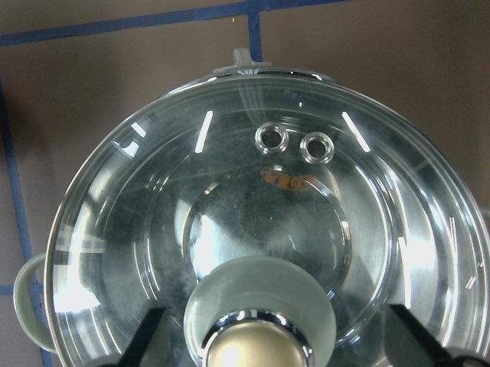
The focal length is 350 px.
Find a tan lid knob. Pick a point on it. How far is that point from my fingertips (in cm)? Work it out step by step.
Where the fingertips would meet: pixel (273, 314), depth ≈ 16.0 cm
Tan lid knob: pixel (250, 343), depth ≈ 13.0 cm
Forward = object depth − fingertip depth = 13.0 − 16.0 = -3.0 cm
Right of the fingertips ≈ -1.0 cm
Down from the fingertips ≈ 0.0 cm
Distance = √(forward² + right² + down²) = √((-3.0)² + (-1.0)² + 0.0²) = 3.2 cm
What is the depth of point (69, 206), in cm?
19.4
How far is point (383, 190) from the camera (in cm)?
22.2
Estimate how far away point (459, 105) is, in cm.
29.9
